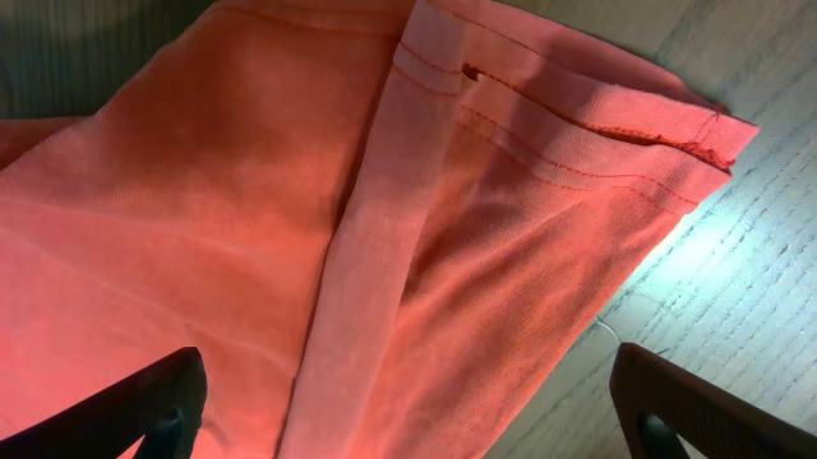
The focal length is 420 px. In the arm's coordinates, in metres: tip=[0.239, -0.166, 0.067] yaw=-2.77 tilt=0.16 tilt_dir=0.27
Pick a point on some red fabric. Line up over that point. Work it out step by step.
Red fabric: at (384, 305)
Going straight down, the gripper lands at: (435, 238)
Offset right in the image ≈ -0.019 m
Offset up in the image ≈ -0.028 m
Image right, in the arm's axes = (cos(yaw), sin(yaw)) = (cos(-2.77), sin(-2.77)) = (-0.932, -0.363)
Image up, in the arm's axes = (-sin(yaw), cos(yaw)) = (0.363, -0.932)
Move = offset right × image right + offset up × image up = -0.019 × (-0.932, -0.363) + (-0.028) × (0.363, -0.932) = (0.008, 0.033) m
Goal = tip + move = (0.239, -0.166) + (0.008, 0.033) = (0.247, -0.133) m
Length of the move = √(0.008² + 0.033²) = 0.034 m
Already lined up (within 0.02 m)? 0.034 ≥ 0.02, so no
